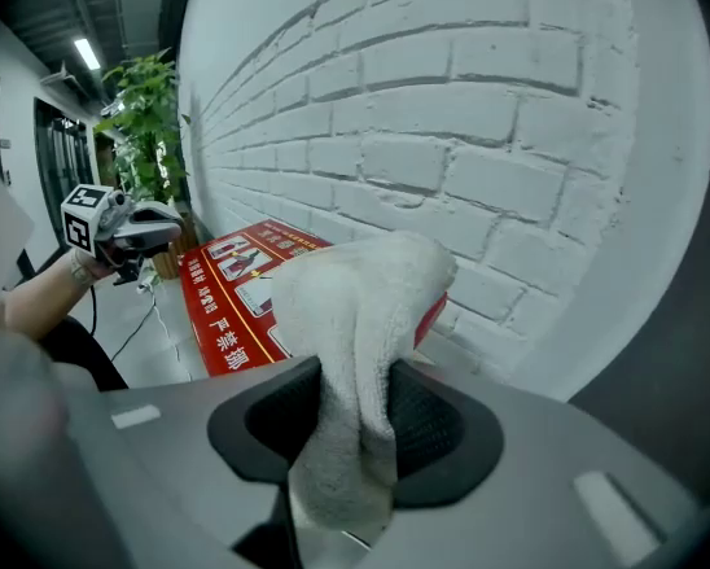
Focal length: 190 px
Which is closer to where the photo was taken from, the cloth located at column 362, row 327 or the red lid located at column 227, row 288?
The cloth, by the look of it.
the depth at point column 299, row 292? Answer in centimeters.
Looks like 11.6 cm.
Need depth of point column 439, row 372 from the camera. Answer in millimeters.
The camera is 83 mm from point column 439, row 372.
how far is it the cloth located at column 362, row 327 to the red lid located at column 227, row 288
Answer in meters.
~0.174 m
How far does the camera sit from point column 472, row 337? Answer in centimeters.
Depth: 24.6 cm.
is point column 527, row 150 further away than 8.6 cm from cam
Yep.
